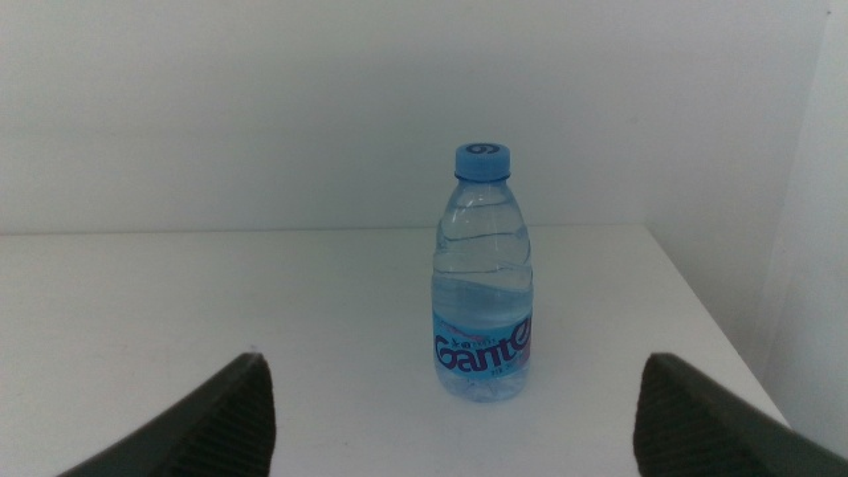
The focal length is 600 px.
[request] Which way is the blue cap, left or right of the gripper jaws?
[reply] right
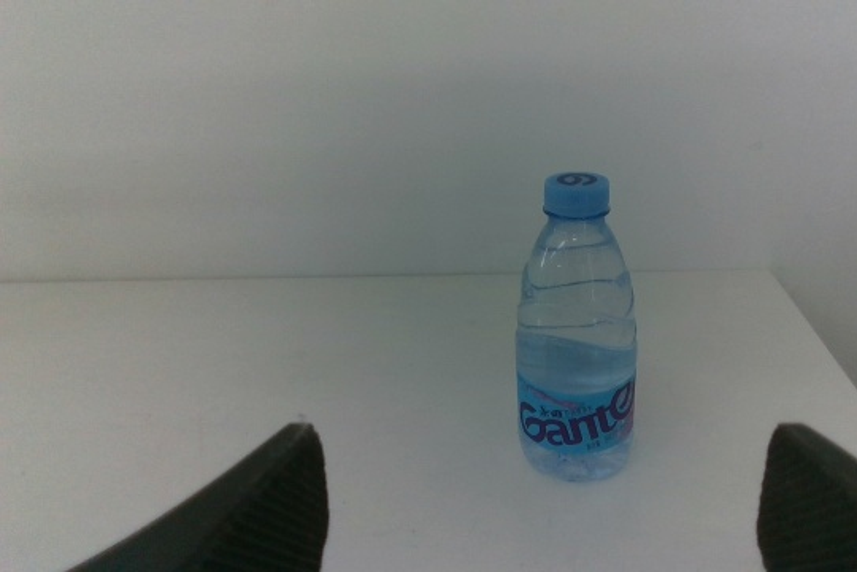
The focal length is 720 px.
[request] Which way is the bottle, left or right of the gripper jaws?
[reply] right
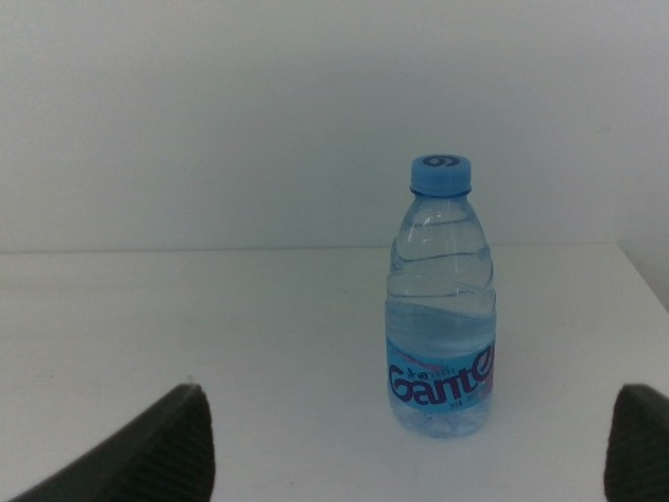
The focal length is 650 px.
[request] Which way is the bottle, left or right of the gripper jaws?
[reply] right
